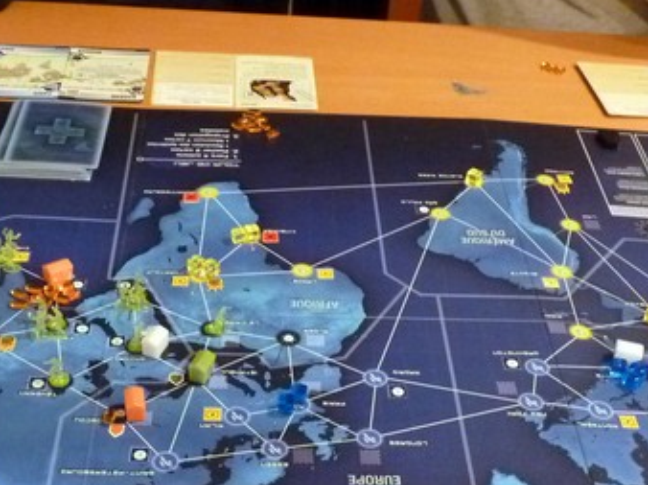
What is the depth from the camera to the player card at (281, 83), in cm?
89.0
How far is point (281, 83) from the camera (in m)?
0.889
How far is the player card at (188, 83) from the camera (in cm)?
89.5
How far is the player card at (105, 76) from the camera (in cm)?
89.0
